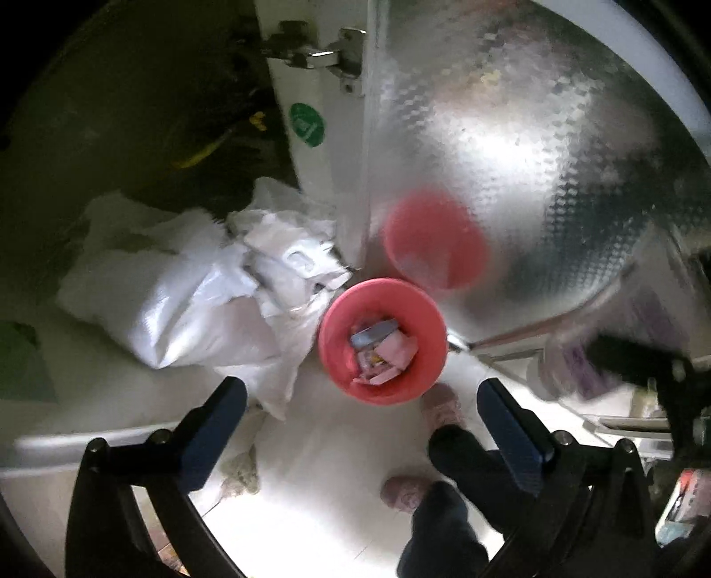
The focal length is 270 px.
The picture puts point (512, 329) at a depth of 40.0 cm.
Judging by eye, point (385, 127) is 19.2 cm from the camera.
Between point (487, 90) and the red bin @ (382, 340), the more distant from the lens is the red bin @ (382, 340).
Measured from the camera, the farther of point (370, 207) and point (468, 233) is point (370, 207).
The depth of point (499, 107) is 12.1 cm.
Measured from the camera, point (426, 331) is 54.7 cm away.
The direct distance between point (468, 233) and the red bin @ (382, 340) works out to 40.4 cm.
